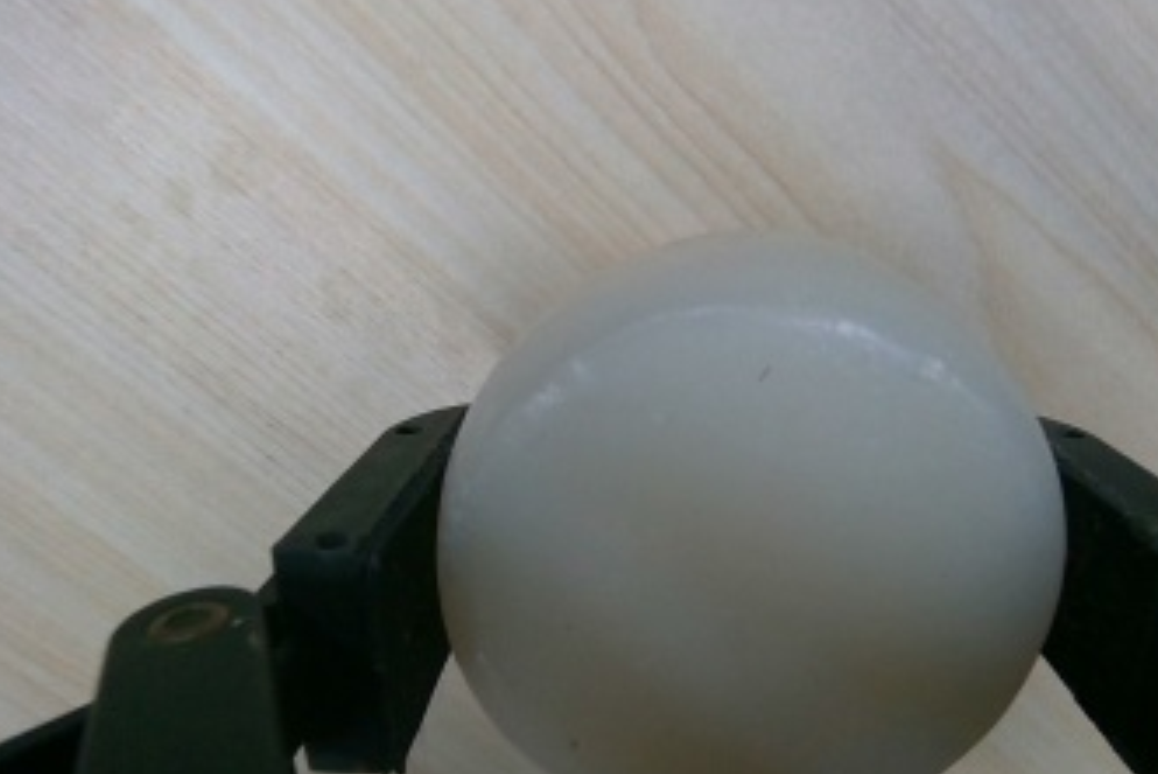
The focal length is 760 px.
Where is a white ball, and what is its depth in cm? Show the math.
Location: (753, 541)
Opposite edges: (442, 530), (1061, 530)
Apparent span = 1061 - 442 = 619 px
Actual span: about 6.2 cm
Distance = focal length * actual span / apparent span = 760 * 6.2 / 619 = 7.6 cm
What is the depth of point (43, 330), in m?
0.132
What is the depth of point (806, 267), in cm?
7.2
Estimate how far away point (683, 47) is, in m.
0.120
